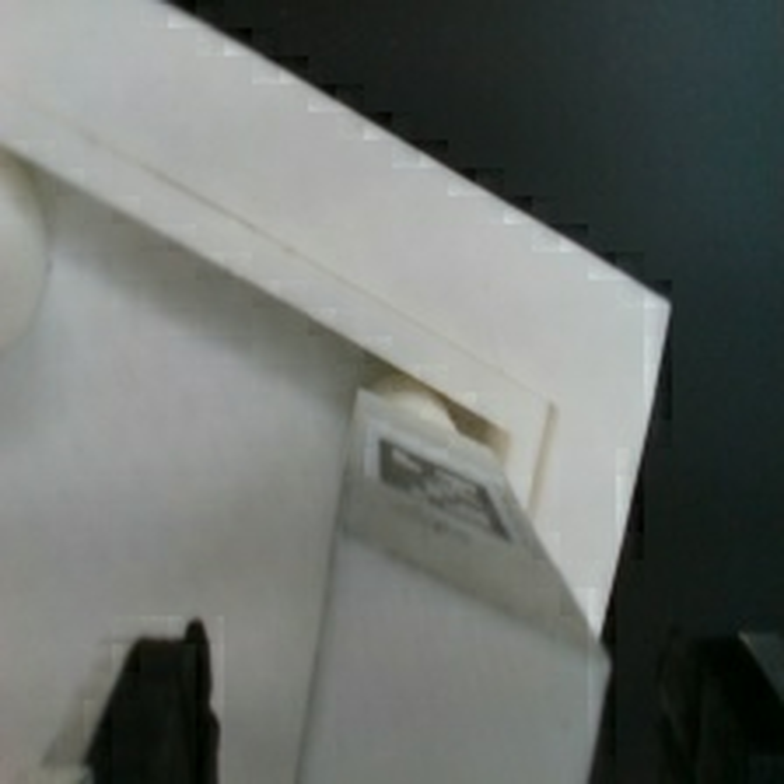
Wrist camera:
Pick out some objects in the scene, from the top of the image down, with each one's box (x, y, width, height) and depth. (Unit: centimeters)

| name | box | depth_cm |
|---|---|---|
| white round object | [0, 150, 49, 200] | 13.2 |
| white round object | [371, 374, 84, 56] | 12.9 |

